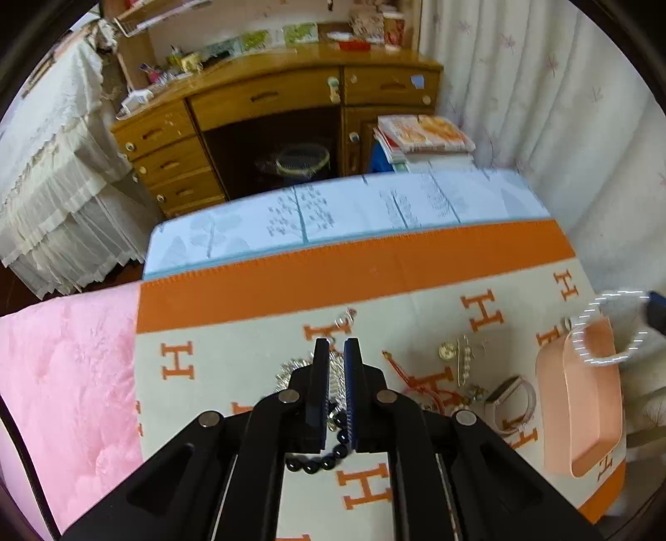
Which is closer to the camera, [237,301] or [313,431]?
[313,431]

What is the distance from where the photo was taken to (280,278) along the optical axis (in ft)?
0.93

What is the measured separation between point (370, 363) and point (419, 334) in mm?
59

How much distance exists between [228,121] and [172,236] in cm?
60.1

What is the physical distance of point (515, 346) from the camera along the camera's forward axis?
0.23 meters

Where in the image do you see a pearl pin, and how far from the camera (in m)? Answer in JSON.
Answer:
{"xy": [464, 362], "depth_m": 0.228}

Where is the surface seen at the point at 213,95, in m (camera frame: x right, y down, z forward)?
(-0.376, -0.597, 0.587)

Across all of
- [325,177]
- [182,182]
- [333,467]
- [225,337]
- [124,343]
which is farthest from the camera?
[325,177]

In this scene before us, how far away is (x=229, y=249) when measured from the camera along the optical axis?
1.013 ft

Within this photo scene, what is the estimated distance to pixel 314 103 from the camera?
2.244 ft

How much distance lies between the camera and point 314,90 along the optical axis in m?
0.64

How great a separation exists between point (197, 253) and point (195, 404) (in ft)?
0.63

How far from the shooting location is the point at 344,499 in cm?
17.4

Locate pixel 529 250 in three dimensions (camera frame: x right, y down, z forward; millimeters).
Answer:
(286, -47, 287)

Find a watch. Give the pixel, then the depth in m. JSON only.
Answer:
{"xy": [510, 399], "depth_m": 0.203}

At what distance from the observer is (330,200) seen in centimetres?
33.8

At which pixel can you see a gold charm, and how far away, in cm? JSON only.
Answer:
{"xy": [448, 349], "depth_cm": 23.6}

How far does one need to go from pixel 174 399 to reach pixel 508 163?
856 mm

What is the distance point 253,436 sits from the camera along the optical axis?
0.199ft

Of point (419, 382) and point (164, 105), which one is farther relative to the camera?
point (164, 105)

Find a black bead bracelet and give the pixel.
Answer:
(329, 459)

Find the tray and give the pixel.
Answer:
(578, 399)

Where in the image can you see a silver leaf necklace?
(291,368)
